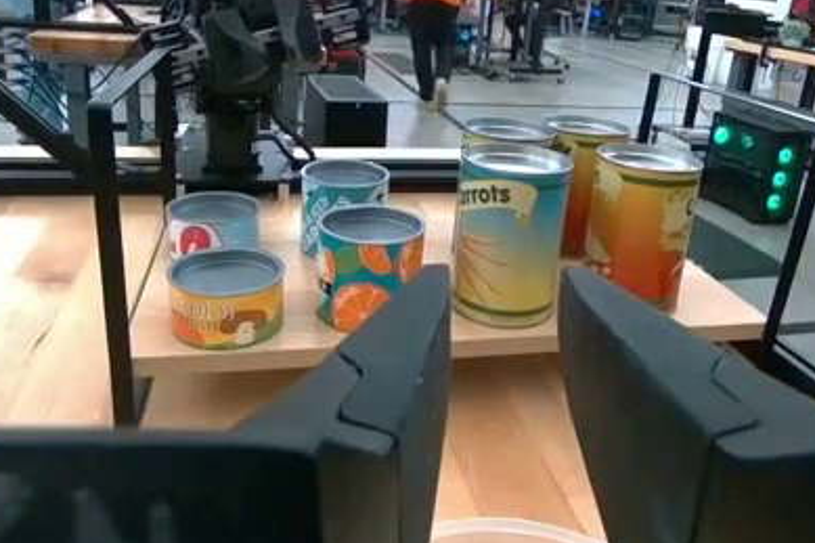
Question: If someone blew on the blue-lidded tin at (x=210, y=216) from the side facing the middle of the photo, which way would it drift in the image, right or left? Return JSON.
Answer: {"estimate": "left"}

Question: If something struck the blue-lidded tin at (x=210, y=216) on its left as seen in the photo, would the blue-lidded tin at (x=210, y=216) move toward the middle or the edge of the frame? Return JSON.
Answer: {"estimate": "the middle"}

